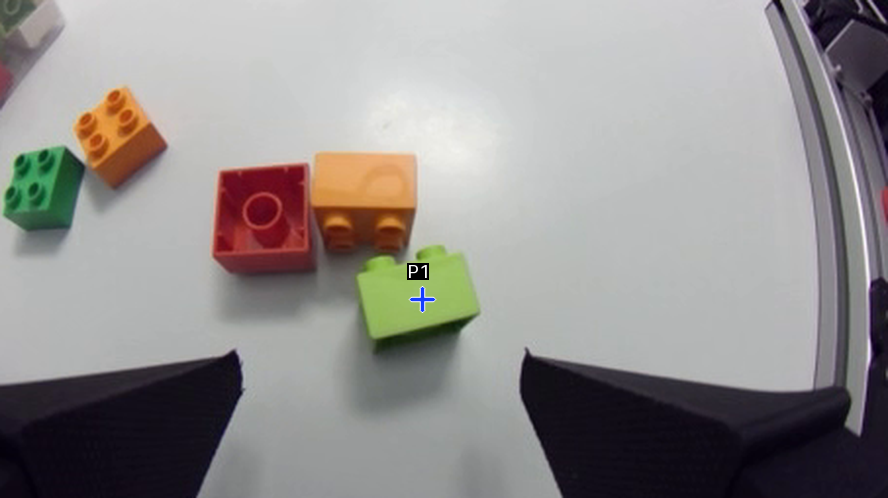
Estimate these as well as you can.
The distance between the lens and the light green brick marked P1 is 122 millimeters.
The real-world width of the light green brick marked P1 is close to 21 millimeters.
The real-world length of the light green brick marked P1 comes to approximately 33 millimeters.
